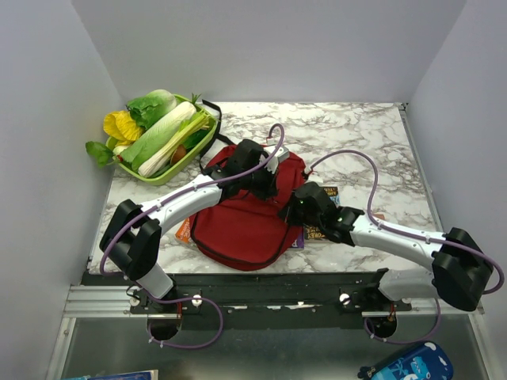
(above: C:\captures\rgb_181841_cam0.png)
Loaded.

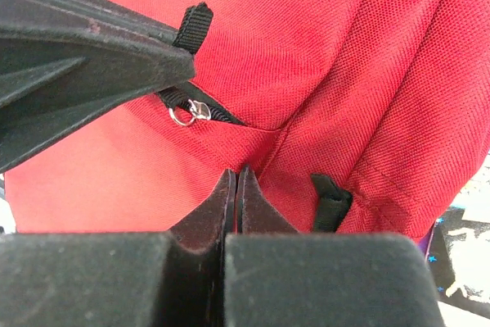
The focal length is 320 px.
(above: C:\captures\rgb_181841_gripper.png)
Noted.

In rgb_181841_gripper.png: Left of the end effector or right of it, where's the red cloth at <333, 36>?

Right

